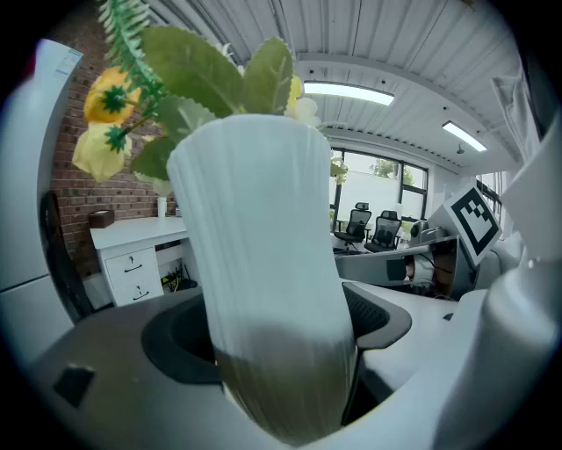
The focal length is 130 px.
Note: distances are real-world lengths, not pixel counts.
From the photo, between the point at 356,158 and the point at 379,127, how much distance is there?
955 millimetres

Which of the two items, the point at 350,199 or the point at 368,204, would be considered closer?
the point at 368,204

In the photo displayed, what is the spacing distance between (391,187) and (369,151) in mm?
1110

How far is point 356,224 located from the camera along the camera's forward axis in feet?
8.961

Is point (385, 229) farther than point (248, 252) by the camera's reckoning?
Yes

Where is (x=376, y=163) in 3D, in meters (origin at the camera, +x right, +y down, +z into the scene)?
(2.472, -1.599, 2.890)

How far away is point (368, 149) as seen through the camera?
2.735 m

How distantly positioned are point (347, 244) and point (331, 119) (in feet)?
9.083

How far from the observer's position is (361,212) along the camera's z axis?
2.684 m

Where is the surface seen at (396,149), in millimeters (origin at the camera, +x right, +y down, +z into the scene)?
(2884, -1870, 2478)

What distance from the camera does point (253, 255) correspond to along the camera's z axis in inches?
2.51

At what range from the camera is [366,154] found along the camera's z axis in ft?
9.535

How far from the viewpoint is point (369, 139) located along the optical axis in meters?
2.501

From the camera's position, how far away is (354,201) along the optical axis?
10.228 feet

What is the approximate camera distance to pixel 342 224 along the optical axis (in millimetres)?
2918

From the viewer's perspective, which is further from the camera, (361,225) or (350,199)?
(350,199)

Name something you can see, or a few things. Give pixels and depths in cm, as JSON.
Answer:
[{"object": "vase", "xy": [264, 264], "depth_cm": 6.4}]

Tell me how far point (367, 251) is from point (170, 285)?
3533 millimetres
